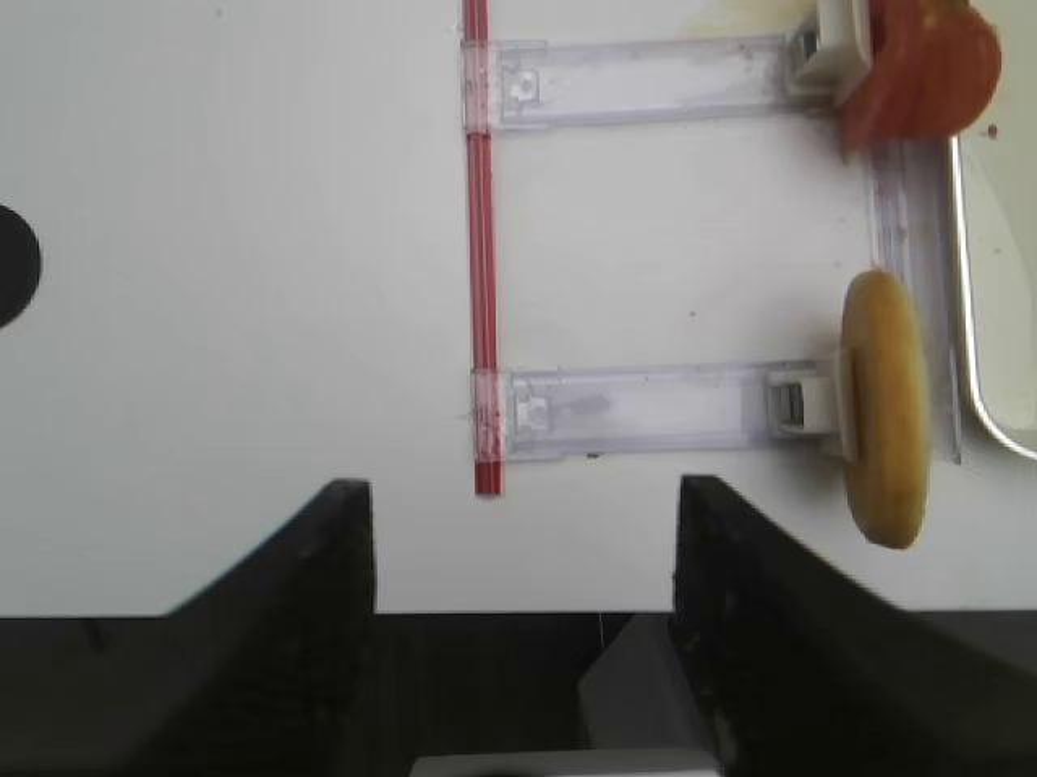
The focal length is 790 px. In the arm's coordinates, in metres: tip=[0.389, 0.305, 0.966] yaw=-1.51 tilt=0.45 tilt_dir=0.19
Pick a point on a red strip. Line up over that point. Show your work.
Red strip: pixel (488, 468)
Going straight down, the gripper lands at: (549, 451)
Offset right in the picture ≈ -0.025 m
Offset up in the picture ≈ -0.006 m
Picture right, in the arm's axes = (cos(yaw), sin(yaw)) = (cos(-1.51), sin(-1.51)) = (0.061, -0.998)
Picture up, in the arm's axes = (-sin(yaw), cos(yaw)) = (0.998, 0.061)
Move = offset right * picture right + offset up * picture up = -0.025 * (0.061, -0.998) + (-0.006) * (0.998, 0.061) = (-0.008, 0.025) m
Target = tip + move = (0.389, 0.305) + (-0.008, 0.025) = (0.381, 0.330) m
Length of the move = sqrt((-0.008)^2 + 0.025^2) = 0.026 m
Lined up before moving (within 0.02 m)? 0.026 >= 0.02, so no
